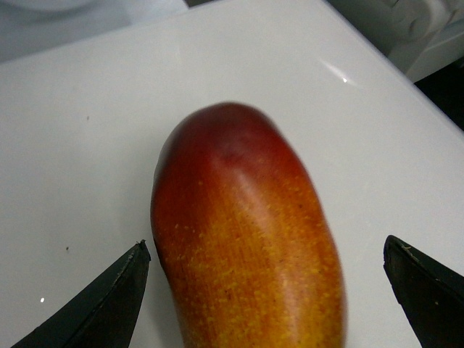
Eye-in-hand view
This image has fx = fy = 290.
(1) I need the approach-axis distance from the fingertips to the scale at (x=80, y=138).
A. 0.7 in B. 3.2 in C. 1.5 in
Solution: B. 3.2 in
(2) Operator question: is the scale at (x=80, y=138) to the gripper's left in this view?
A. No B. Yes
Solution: B. Yes
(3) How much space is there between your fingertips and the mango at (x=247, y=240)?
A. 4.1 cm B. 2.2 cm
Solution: B. 2.2 cm
